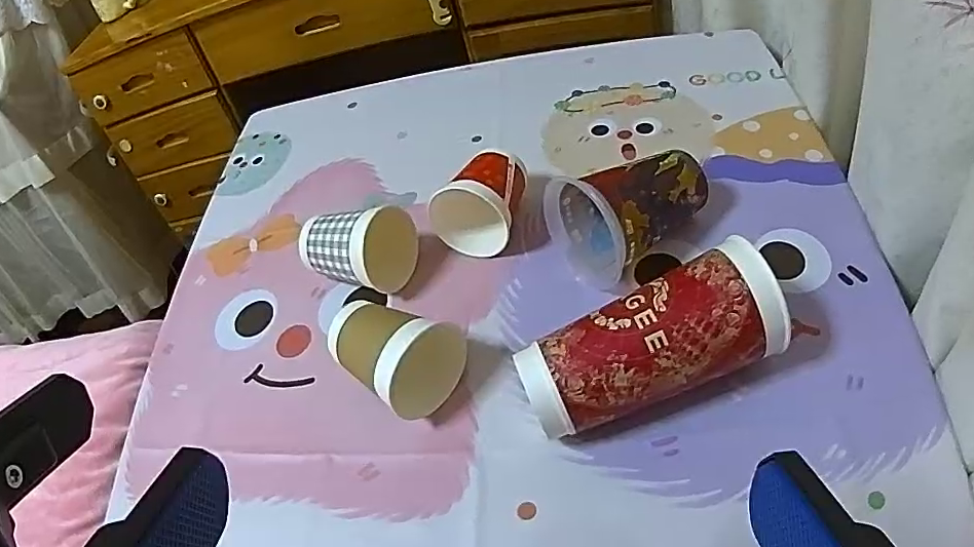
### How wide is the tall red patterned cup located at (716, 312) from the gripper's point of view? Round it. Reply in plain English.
Measured across, the tall red patterned cup located at (716, 312) comes to 8 cm.

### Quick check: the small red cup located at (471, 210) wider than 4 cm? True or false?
True.

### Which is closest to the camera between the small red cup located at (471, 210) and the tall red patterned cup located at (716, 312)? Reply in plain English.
For the small red cup located at (471, 210) versus the tall red patterned cup located at (716, 312), closer to the camera is the tall red patterned cup.

